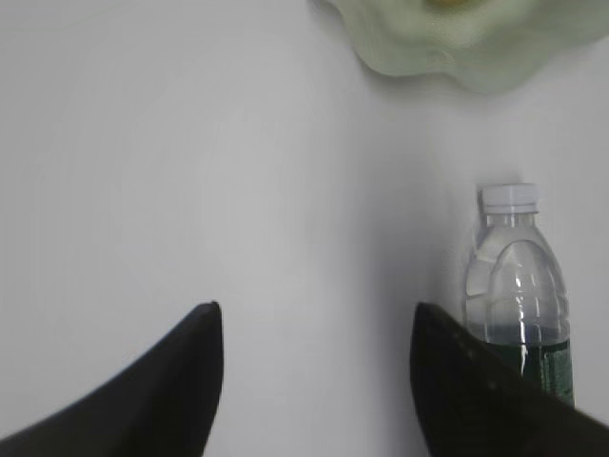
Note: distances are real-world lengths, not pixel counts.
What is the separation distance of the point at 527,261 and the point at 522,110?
0.363 ft

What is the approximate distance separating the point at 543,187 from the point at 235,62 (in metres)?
0.24

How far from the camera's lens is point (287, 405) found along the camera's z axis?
1.165ft

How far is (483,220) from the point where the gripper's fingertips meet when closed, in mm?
224

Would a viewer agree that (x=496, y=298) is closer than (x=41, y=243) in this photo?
Yes

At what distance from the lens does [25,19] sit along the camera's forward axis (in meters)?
0.36

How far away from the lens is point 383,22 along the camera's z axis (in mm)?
319

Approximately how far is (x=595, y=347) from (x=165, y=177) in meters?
0.34

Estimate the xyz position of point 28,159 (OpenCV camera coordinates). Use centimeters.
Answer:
(-21.2, -4.0, 36.2)

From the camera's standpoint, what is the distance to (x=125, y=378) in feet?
0.27

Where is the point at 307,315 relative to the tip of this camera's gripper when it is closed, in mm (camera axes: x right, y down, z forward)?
(0, 42, 231)

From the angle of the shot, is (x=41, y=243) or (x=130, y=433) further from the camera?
(x=41, y=243)

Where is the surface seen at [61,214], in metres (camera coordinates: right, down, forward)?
(-0.187, 0.002, 0.362)

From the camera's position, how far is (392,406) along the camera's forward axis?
34.8 cm

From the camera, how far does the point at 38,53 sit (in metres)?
0.36

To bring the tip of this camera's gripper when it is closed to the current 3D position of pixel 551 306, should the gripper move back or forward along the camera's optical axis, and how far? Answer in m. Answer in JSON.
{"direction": "forward", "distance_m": 0.166}

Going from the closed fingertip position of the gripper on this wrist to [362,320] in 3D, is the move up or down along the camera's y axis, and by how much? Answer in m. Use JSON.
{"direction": "down", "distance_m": 0.045}

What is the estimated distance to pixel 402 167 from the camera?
33.9 centimetres

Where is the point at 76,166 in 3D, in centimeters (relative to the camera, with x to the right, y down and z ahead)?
(-17.4, -3.5, 35.9)

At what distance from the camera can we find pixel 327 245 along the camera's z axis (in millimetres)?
346

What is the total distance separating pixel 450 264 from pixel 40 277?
1.024 feet

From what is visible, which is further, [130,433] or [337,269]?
[337,269]

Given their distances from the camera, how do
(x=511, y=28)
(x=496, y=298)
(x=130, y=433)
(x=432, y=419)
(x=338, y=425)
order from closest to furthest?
(x=130, y=433)
(x=432, y=419)
(x=496, y=298)
(x=511, y=28)
(x=338, y=425)

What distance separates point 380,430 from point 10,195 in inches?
13.11

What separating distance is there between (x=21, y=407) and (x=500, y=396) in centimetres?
41.1

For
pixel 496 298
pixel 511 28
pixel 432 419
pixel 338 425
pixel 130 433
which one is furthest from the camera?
pixel 338 425

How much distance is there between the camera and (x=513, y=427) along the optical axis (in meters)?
0.07
